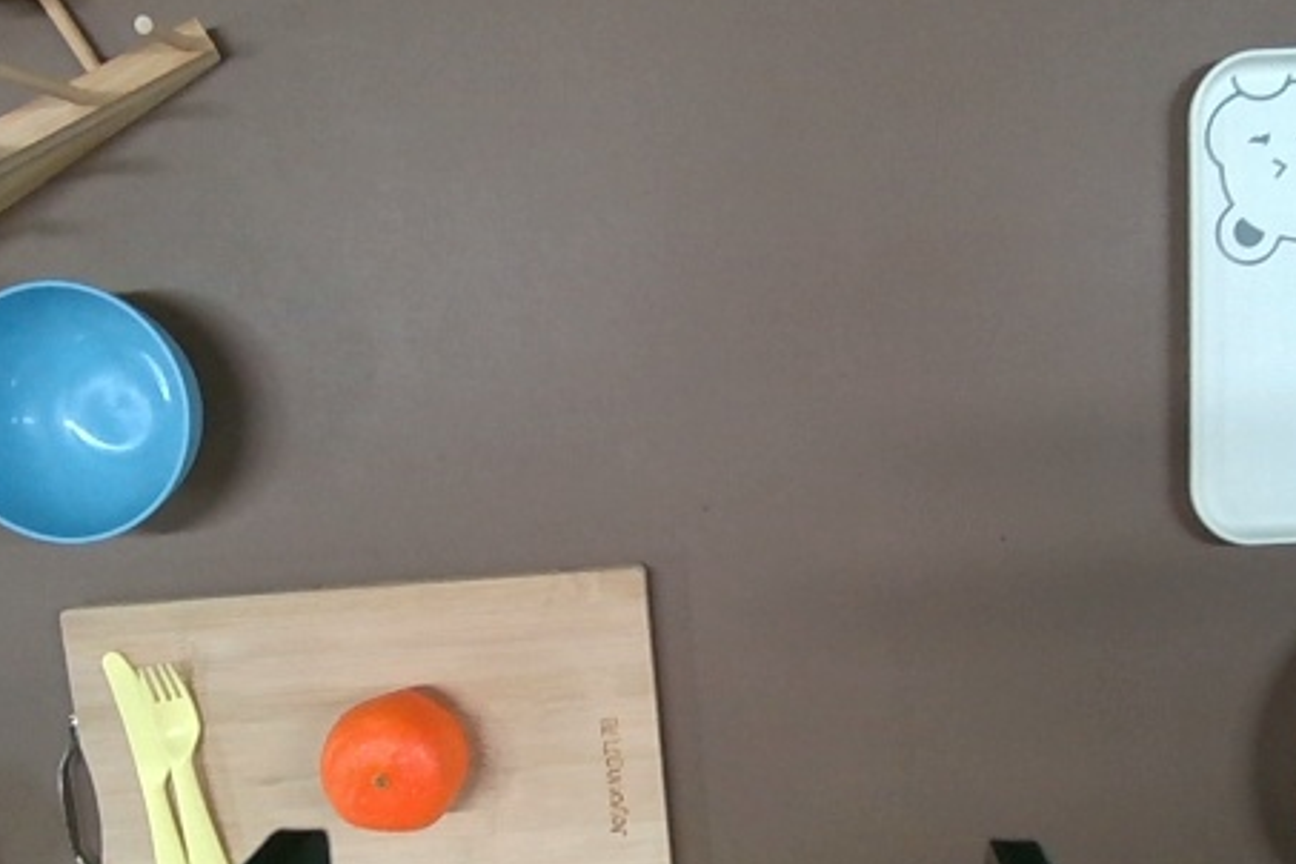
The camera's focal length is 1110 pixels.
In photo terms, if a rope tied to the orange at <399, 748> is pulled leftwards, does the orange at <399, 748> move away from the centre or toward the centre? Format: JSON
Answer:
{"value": "away from the centre"}
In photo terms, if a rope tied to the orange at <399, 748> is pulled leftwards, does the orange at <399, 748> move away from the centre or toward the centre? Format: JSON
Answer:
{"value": "away from the centre"}
